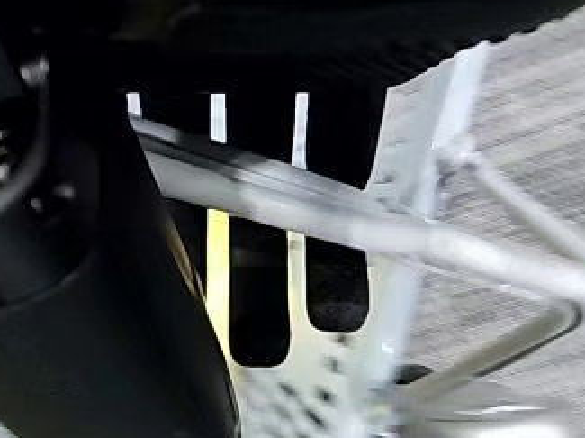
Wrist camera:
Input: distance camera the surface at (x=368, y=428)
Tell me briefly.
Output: Roughly 22.3cm.
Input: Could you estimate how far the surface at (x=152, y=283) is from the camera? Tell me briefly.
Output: It's roughly 7.1cm from the lens.
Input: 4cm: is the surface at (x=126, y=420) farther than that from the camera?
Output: Yes.
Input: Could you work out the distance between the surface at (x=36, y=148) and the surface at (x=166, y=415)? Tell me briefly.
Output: Best guess: 4.6cm.
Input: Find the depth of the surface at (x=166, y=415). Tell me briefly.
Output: About 8.0cm from the camera.
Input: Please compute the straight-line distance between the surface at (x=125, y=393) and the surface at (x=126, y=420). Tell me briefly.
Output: About 0.7cm, straight-line.
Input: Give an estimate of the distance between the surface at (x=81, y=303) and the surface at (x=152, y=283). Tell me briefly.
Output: 1.0cm
